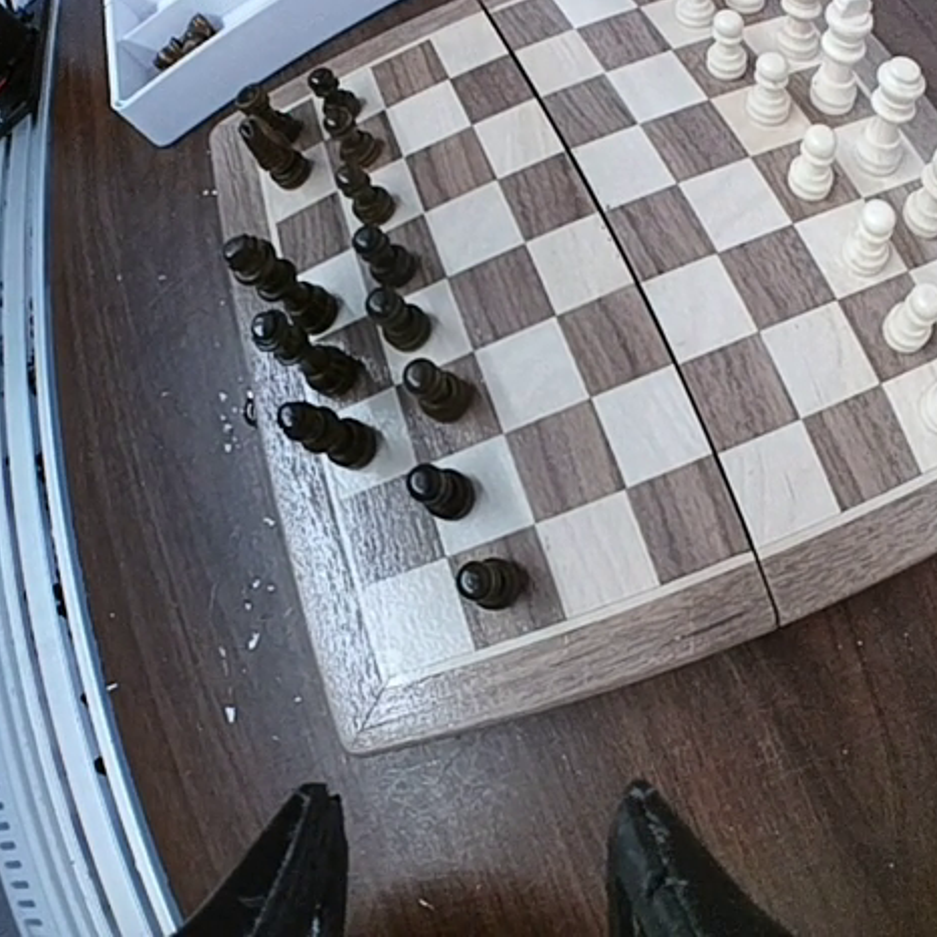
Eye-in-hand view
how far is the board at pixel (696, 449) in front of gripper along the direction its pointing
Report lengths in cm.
11.7 cm

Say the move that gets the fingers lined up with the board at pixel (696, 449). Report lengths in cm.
Right 6.8 cm; up 0.8 cm

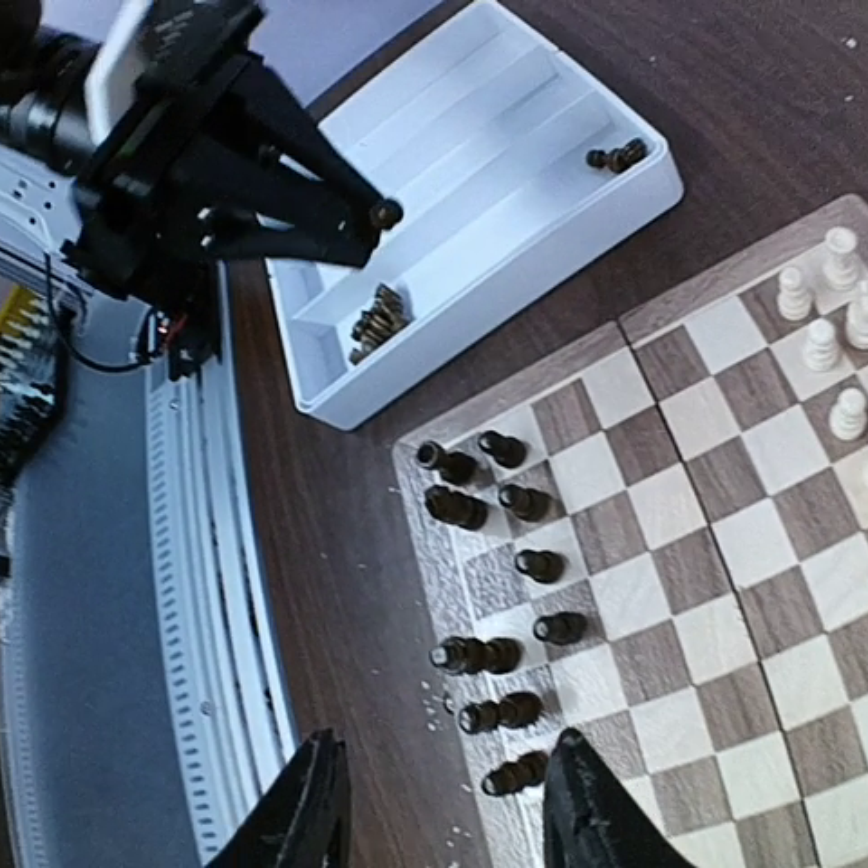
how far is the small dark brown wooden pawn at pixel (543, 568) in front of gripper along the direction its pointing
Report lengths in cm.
15.1 cm

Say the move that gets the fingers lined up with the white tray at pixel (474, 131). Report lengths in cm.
Right 2.7 cm; up 12.2 cm

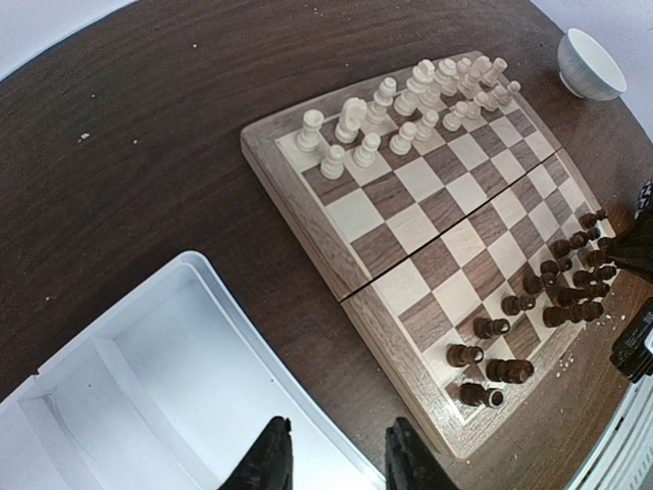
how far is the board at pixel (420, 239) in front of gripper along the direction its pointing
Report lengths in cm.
15.6 cm

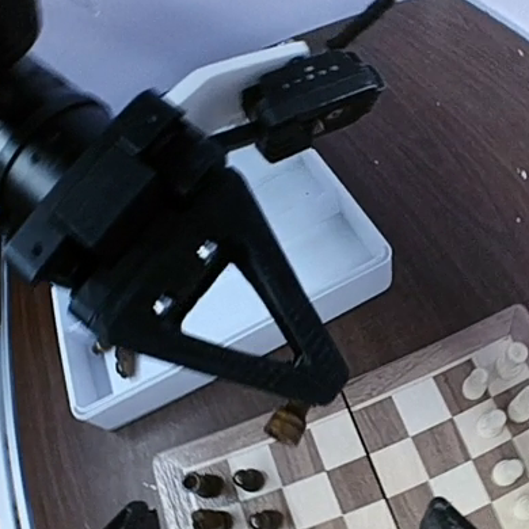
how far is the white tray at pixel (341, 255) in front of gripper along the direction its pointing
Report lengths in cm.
29.0 cm

